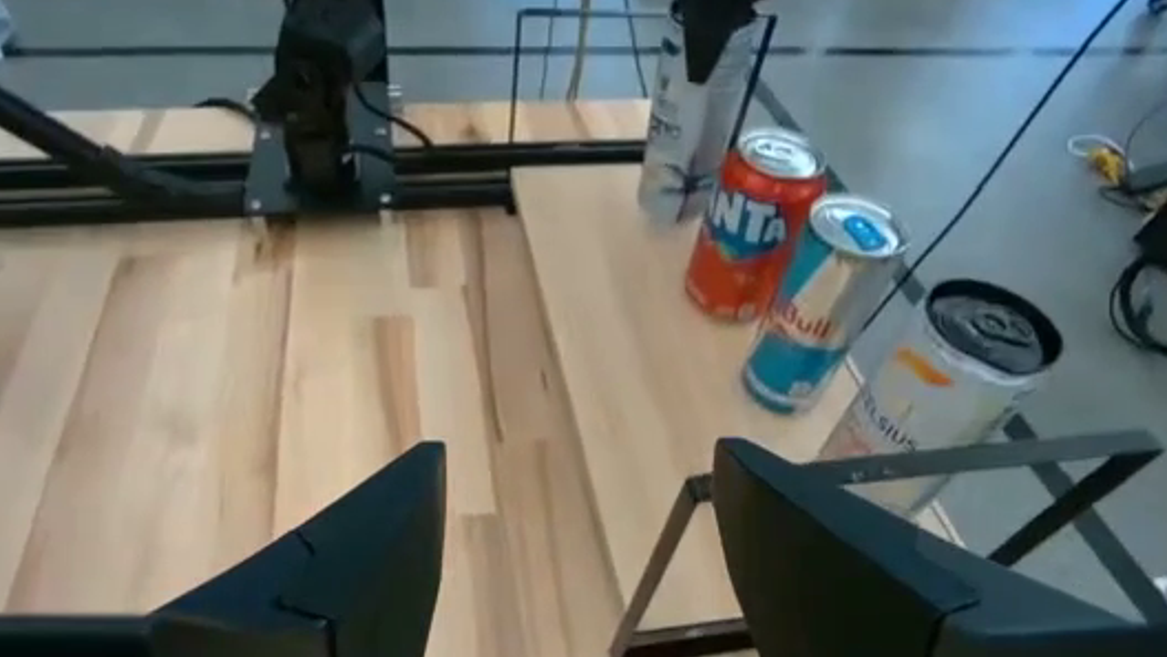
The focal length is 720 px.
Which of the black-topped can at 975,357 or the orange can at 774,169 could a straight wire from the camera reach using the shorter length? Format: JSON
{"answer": "the black-topped can"}
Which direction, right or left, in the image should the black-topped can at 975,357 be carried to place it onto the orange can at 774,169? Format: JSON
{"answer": "left"}
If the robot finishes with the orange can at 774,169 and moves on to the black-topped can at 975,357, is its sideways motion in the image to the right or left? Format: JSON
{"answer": "right"}
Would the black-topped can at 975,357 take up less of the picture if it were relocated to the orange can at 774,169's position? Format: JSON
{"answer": "yes"}
